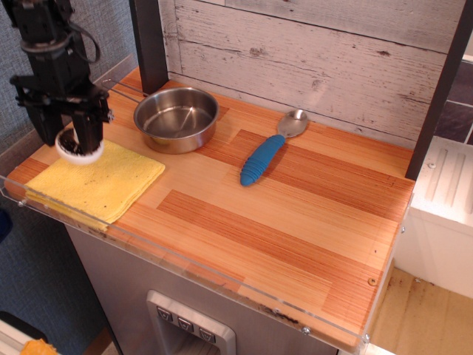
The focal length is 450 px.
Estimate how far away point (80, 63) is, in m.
0.419
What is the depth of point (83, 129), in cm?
42.1
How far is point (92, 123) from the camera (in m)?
0.423
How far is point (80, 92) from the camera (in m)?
0.408
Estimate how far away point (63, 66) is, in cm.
39.8
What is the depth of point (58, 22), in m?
0.379
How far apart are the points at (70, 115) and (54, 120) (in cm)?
3.7
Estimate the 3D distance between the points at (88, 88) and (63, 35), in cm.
5.0
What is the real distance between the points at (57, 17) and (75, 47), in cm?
3.5
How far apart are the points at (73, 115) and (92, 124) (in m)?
0.019
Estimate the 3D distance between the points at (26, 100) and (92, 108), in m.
0.065
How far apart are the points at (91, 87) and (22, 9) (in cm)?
8.4
